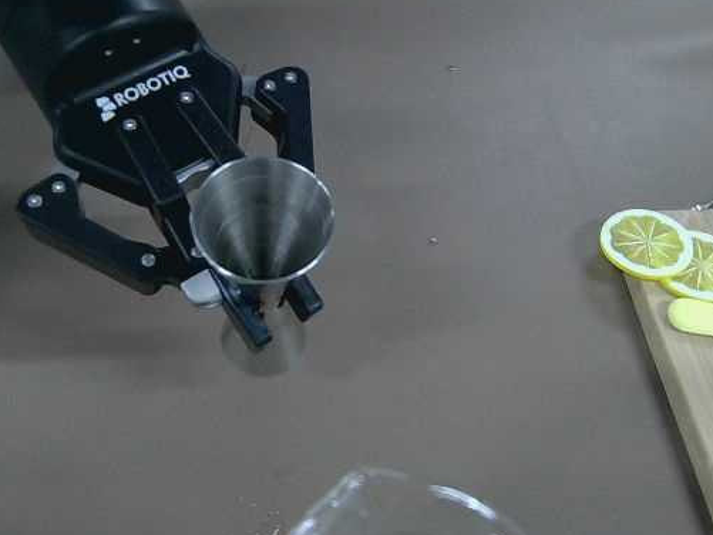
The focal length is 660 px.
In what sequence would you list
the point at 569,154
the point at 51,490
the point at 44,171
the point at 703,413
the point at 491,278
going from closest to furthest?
the point at 51,490 → the point at 703,413 → the point at 491,278 → the point at 44,171 → the point at 569,154

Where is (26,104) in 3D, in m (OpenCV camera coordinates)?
(-0.264, -0.130, 0.521)

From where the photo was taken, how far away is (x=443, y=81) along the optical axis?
1.850ft

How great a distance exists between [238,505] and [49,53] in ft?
0.803

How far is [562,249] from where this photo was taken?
1.541 feet

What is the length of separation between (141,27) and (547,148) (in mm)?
358

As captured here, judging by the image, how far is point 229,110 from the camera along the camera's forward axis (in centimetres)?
27.4

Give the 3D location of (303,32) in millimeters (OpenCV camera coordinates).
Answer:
(-47, -211, 591)

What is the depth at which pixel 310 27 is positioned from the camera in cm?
59.5

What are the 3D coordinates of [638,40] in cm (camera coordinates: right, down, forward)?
(25.6, -20.6, 60.9)

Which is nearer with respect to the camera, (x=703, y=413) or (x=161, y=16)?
(x=161, y=16)

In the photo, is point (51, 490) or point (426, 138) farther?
point (426, 138)

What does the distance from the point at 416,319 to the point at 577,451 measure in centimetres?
12.4

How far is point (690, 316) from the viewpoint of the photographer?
1.351ft

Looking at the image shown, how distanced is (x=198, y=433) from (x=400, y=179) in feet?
0.779

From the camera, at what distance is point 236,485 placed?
1.195ft

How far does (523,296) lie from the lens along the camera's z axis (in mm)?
445

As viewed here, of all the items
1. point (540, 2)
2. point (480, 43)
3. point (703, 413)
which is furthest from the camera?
point (540, 2)

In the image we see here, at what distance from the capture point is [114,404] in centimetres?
38.6

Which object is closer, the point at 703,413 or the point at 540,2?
the point at 703,413

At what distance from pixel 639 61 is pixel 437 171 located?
0.234 m

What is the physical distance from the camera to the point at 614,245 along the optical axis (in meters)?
0.448

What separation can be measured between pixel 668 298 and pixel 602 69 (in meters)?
0.249
